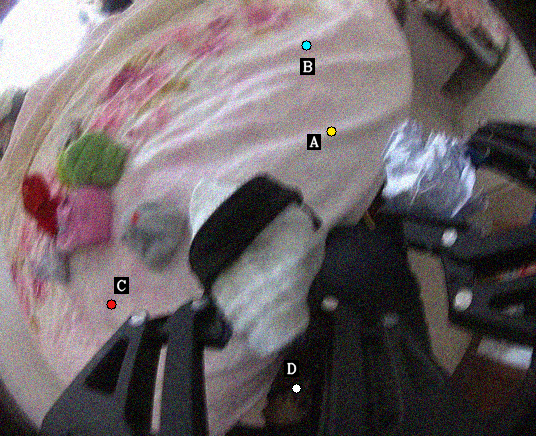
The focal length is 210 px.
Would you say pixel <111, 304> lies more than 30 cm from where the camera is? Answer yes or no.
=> no
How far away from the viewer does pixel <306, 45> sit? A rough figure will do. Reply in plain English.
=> Pixel <306, 45> has a depth from the camera of 23 cm.
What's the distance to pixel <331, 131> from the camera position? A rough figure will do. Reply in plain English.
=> From the lens, pixel <331, 131> is about 21 cm away.
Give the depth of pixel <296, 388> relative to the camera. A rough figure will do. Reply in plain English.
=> Pixel <296, 388> is at a depth of 28 cm.
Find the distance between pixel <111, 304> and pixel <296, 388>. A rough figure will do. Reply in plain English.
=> Pixel <111, 304> and pixel <296, 388> sit about 35 cm from each other.
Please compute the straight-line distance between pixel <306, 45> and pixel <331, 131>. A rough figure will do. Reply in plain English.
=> The segment joining pixel <306, 45> and pixel <331, 131> has a length of 17 cm.
